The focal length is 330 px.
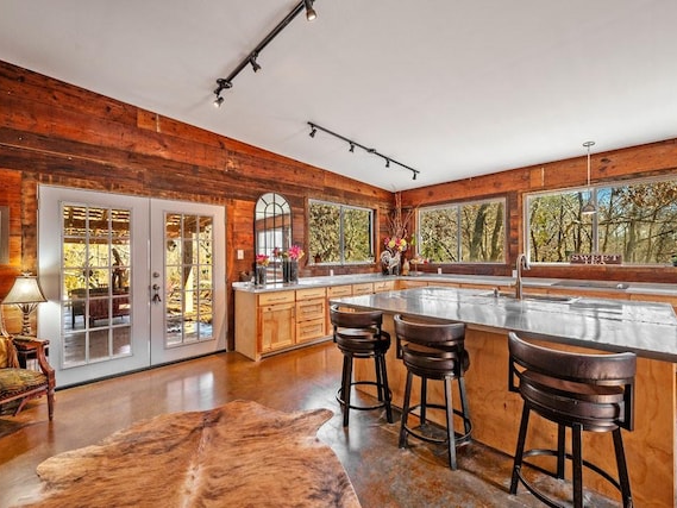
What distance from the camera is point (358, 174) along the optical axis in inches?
229

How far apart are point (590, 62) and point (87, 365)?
17.8 feet

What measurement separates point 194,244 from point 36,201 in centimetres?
152

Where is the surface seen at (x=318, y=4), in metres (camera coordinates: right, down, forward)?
(-0.13, -1.69, 2.21)

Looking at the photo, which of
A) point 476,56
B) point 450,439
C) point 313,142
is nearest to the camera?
point 450,439

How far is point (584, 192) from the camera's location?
450cm

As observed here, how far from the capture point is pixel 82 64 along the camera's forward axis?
3118 mm

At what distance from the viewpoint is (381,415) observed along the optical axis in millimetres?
2636

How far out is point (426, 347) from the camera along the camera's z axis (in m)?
2.25

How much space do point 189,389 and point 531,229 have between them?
202 inches

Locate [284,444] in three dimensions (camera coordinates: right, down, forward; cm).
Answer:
(-36, 130, 223)

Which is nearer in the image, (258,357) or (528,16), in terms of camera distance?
(528,16)

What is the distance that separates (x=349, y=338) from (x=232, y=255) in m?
2.70

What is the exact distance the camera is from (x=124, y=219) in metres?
3.76

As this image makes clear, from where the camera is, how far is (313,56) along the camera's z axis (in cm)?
274

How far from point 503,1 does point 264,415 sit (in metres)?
3.41

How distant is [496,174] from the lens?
5304mm

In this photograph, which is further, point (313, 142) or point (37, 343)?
point (313, 142)

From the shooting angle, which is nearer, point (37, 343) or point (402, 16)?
point (402, 16)

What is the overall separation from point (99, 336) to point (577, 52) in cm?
513

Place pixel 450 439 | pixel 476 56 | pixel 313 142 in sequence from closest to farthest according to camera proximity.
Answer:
pixel 450 439, pixel 476 56, pixel 313 142

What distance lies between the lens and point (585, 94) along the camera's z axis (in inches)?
115

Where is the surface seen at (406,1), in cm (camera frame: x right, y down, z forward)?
(44, -164, 210)
